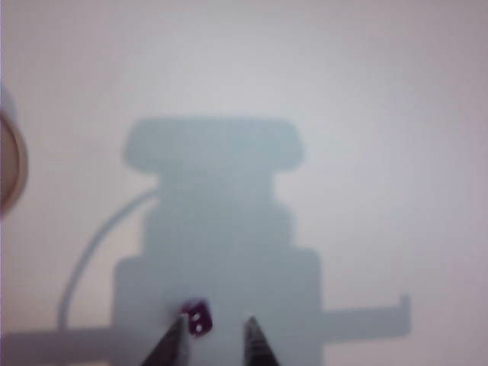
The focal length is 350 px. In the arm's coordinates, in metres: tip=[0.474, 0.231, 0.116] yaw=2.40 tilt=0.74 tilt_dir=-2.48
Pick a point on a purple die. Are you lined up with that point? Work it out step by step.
Purple die: pixel (198, 319)
Where the gripper would land if lowered straight down: (208, 286)
Error right in the image ~ -0.003 m
Error up in the image ~ -0.013 m
Image right, in the arm's axes = (cos(yaw), sin(yaw)) = (cos(2.40), sin(2.40)) = (-0.737, 0.675)
Image up, in the arm's axes = (-sin(yaw), cos(yaw)) = (-0.675, -0.737)
Move = error right * image right + error up * image up = -0.003 * (-0.737, 0.675) + (-0.013) * (-0.675, -0.737) = (0.011, 0.008) m
Target = tip + move = (0.474, 0.231) + (0.011, 0.008) = (0.485, 0.239) m
Distance to move = sqrt(0.011**2 + 0.008**2) = 0.014 m
Lined up (within 0.02 m)? 0.014 < 0.02, so yes
